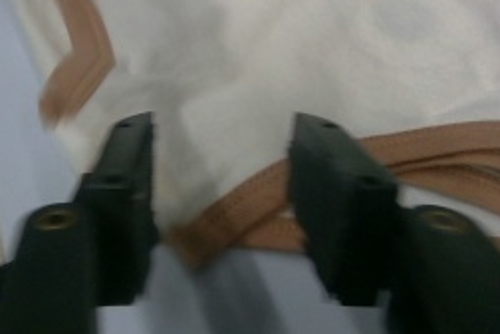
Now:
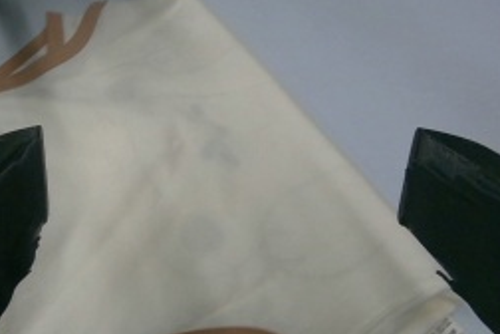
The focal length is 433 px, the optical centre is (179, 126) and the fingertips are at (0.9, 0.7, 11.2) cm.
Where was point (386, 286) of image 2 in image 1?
out of view
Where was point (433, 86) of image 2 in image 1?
out of view
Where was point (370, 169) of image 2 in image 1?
out of view
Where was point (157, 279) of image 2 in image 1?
[357, 69]
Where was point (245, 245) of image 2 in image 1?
[473, 29]
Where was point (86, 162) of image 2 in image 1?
out of view
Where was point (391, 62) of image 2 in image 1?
out of view
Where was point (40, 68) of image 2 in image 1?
out of view
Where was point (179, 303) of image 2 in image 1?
[394, 96]
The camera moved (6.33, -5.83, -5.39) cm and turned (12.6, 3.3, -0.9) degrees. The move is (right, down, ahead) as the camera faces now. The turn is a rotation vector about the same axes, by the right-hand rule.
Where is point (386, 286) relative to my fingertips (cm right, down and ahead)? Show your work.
In image 1: out of view, so can't triangulate
Estimated depth ≈ 20.3 cm
Right of the camera = (x − centre x) × depth / focal length = (386 − 179) × 20.3 / 433 = 9.7 cm
Down from the camera = (y − centre y) × depth / focal length = (286 − 126) × 20.3 / 433 = 7.5 cm
Offset = (right, down, depth) − fingertips = (9.7, 7.5, 20.3) − (0.9, 0.7, 11.2) = (8.8, 6.8, 9.1) cm
If I closed now, would that point be between the fingertips? no
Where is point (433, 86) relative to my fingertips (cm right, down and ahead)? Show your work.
In image 1: out of view, so can't triangulate
Estimated depth ≈ 28.6 cm
Right of the camera = (x − centre x) × depth / focal length = (433 − 179) × 28.6 / 433 = 16.8 cm
Down from the camera = (y − centre y) × depth / focal length = (86 − 126) × 28.6 / 433 = -2.6 cm
Offset = (right, down, depth) − fingertips = (16.8, -2.6, 28.6) − (0.9, 0.7, 11.2) = (15.9, -3.3, 17.4) cm
If I closed now, would that point be between the fingertips? no
